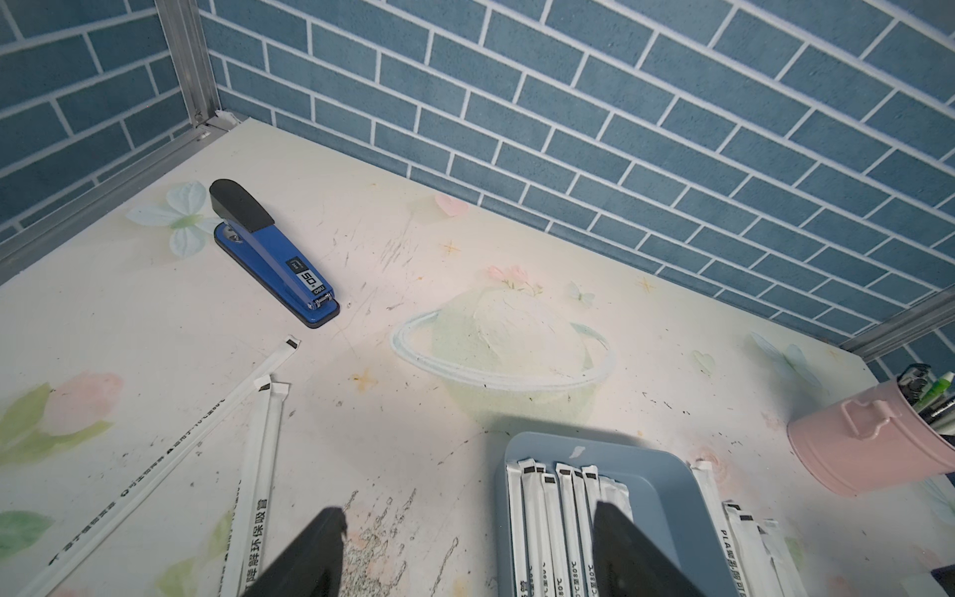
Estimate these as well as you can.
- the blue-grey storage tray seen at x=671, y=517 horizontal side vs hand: right
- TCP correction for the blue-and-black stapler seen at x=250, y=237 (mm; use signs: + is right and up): [-198, +12]
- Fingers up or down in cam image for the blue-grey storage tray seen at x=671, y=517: down
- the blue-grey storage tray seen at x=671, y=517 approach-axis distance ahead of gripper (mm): 134
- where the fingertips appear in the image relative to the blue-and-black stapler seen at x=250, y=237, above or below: below
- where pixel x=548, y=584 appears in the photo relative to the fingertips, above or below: below
